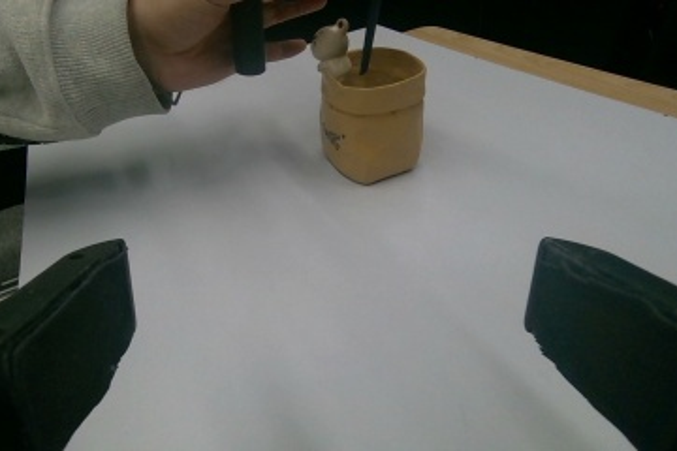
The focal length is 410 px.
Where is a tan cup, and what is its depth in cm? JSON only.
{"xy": [373, 102], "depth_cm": 26.6}
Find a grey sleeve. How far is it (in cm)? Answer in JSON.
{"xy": [21, 66], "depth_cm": 27.4}
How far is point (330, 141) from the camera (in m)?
0.314
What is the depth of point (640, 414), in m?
0.066
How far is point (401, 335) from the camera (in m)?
0.211
